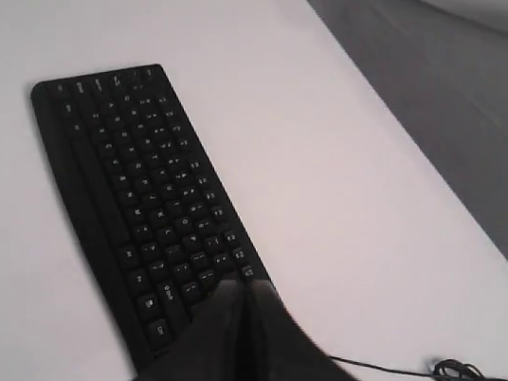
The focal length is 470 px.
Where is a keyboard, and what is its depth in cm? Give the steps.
Position in the image: (158, 227)
Edges: (76, 233), (214, 171)
Apparent size = √((214 − 76)² + (233 − 171)²) = 151 px
Real size ≈ 14.9 cm
Distance from the camera = focal length × real size ÷ apparent size = 470 × 14.9 ÷ 151 = 46.4 cm
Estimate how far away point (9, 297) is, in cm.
38.4
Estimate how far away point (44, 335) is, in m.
0.380
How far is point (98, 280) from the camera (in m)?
0.399
